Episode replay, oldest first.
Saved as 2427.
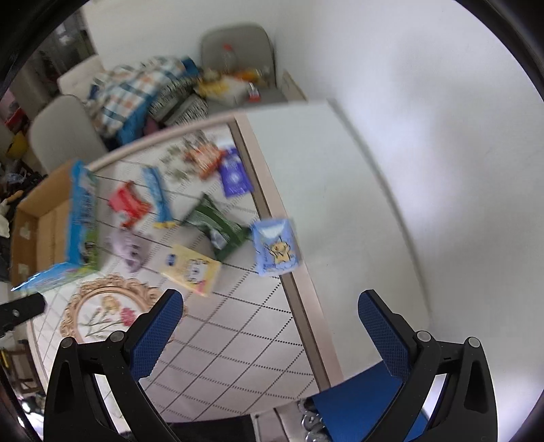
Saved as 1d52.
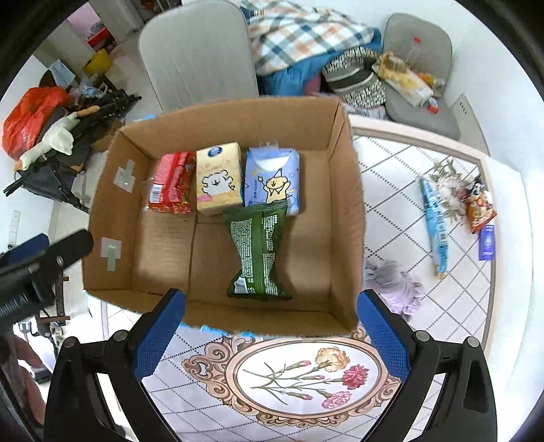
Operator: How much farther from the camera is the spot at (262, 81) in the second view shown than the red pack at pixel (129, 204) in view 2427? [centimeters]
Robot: 32.1
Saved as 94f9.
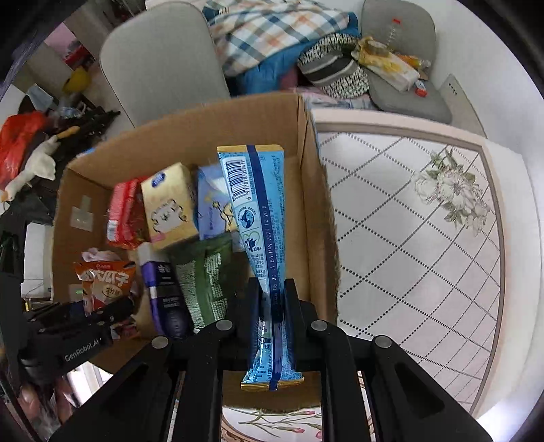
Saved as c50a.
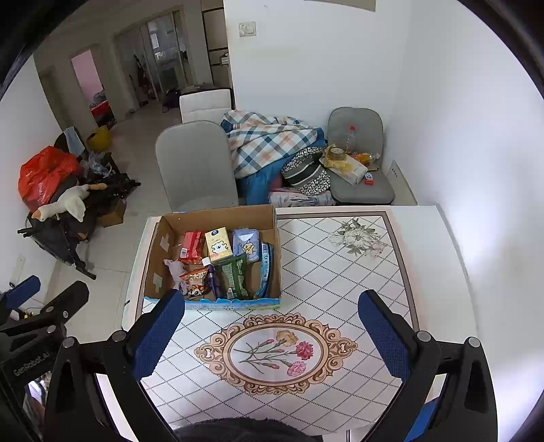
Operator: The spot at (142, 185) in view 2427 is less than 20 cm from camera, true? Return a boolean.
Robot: False
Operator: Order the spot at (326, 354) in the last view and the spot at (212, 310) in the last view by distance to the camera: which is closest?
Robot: spot at (326, 354) in the last view
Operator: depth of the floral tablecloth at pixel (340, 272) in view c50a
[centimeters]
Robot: 57.2
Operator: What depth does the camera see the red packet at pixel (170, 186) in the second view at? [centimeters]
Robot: 29.0
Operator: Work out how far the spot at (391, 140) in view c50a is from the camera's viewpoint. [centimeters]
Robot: 111.6
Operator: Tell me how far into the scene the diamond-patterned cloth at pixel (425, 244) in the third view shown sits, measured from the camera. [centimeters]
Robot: 23.0
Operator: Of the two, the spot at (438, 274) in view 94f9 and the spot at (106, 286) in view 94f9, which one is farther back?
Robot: spot at (438, 274) in view 94f9
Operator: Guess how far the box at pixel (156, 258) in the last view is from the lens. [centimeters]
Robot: 52.7
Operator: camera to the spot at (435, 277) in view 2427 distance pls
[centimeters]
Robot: 36.5
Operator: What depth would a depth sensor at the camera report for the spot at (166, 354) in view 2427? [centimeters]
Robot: 32.8
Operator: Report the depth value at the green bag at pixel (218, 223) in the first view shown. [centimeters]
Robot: 37.3
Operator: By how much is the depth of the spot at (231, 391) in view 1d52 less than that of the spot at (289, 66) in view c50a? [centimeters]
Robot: 64.5
